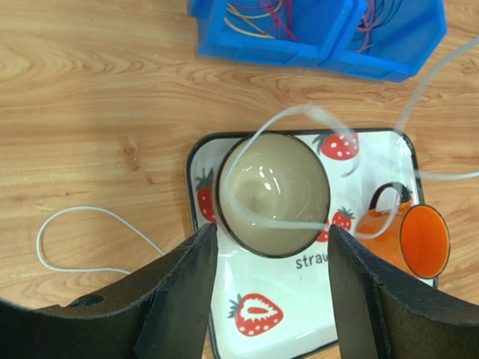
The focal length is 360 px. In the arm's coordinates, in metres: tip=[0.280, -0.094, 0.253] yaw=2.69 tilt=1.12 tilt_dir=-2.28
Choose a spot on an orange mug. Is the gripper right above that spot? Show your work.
Orange mug: at (413, 244)
Where the gripper would land: (160, 244)
Error right in the picture ≈ 0.317 m
Error up in the picture ≈ 0.007 m
Picture right, in the arm's axes = (cos(yaw), sin(yaw)) = (cos(2.69), sin(2.69)) = (-0.900, 0.436)
Picture up, in the arm's axes = (-sin(yaw), cos(yaw)) = (-0.436, -0.900)
Move = error right * picture right + error up * picture up = 0.317 * (-0.900, 0.436) + 0.007 * (-0.436, -0.900) = (-0.288, 0.132) m
New position = tip + move = (0.280, -0.094) + (-0.288, 0.132) = (-0.008, 0.038) m
Distance to move = sqrt((-0.288)^2 + 0.132^2) = 0.317 m
Lined up (within 0.02 m)? 0.317 >= 0.02, so no
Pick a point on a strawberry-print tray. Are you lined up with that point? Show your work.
Strawberry-print tray: at (273, 326)
Where the gripper would land: (160, 244)
Error right in the picture ≈ 0.132 m
Error up in the picture ≈ -0.089 m
Picture right, in the arm's axes = (cos(yaw), sin(yaw)) = (cos(2.69), sin(2.69)) = (-0.900, 0.436)
Picture up, in the arm's axes = (-sin(yaw), cos(yaw)) = (-0.436, -0.900)
Move = error right * picture right + error up * picture up = 0.132 * (-0.900, 0.436) + (-0.089) * (-0.436, -0.900) = (-0.080, 0.138) m
New position = tip + move = (0.280, -0.094) + (-0.080, 0.138) = (0.200, 0.044) m
Distance to move = sqrt((-0.080)^2 + 0.138^2) = 0.160 m
Lined up (within 0.02 m)? 0.160 >= 0.02, so no
